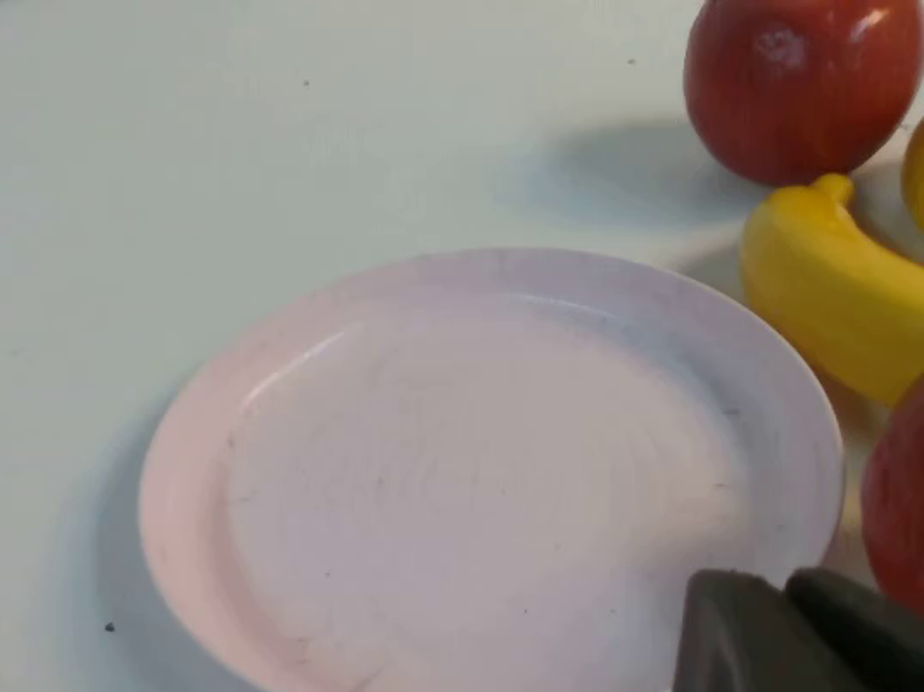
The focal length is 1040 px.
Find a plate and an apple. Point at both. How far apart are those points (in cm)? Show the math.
Plate: at (434, 504), depth: about 29.6 cm
Apple: at (798, 85), depth: about 34.6 cm
Gap across the image: about 18.2 cm
Depth gap = 34.6 - 29.6 = 5.0 cm
Straight-line distance = sqrt(gap across the image^2 + depth gap^2) = sqrt(18.2^2 + 5.0^2) = 18.9 cm
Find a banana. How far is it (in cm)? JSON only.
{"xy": [838, 294], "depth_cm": 29.2}
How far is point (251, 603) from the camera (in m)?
0.28
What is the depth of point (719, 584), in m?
0.11
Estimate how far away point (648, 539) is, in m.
0.28
